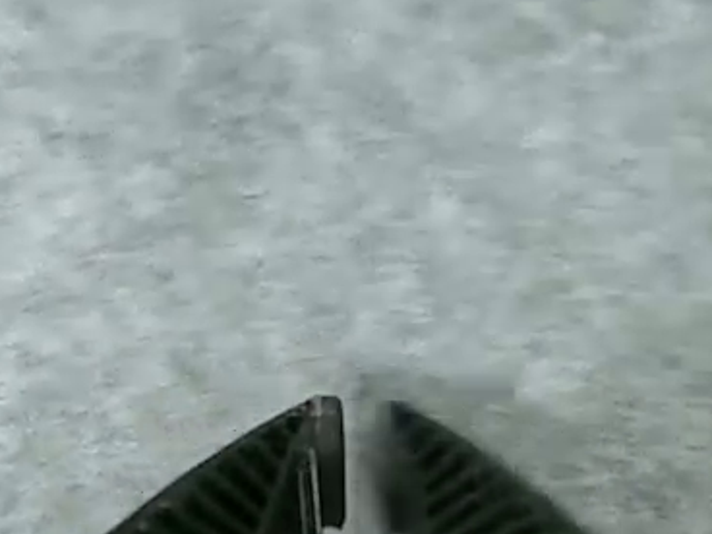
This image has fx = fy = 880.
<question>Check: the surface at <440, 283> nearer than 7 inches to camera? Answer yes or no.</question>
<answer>Yes.</answer>
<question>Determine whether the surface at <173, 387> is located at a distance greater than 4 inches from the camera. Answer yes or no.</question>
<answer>Yes.</answer>
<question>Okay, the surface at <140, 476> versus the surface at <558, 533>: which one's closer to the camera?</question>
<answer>Closer: the surface at <558, 533></answer>
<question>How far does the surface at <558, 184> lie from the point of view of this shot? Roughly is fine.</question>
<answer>I'd estimate 5 inches.</answer>
